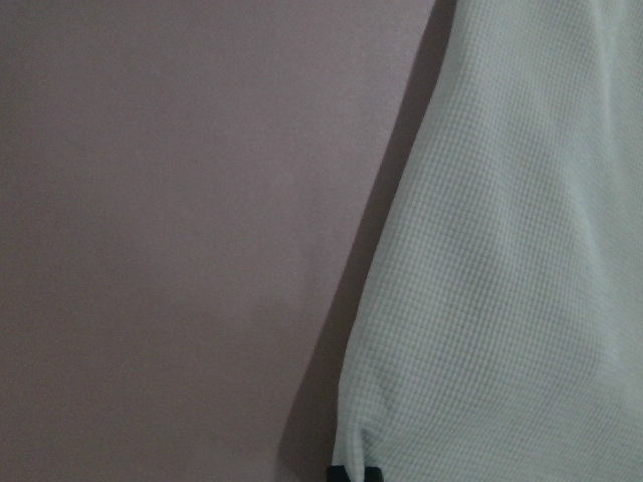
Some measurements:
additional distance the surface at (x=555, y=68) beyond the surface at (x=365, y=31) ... 1.0 in
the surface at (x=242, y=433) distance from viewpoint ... 5.9 in
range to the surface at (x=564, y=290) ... 7.3 in
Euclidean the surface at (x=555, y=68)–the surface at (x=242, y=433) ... 7.6 in
